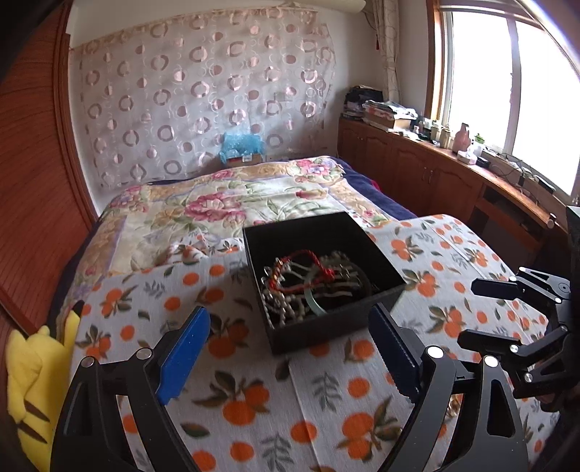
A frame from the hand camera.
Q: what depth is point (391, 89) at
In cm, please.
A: ~147.7 cm
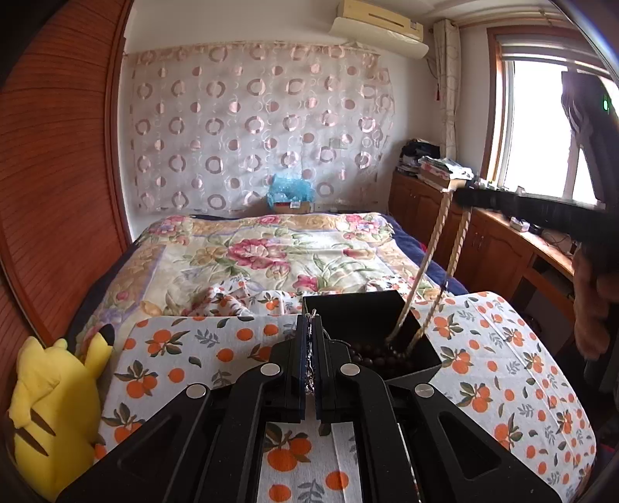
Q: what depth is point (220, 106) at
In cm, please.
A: ~145.9 cm
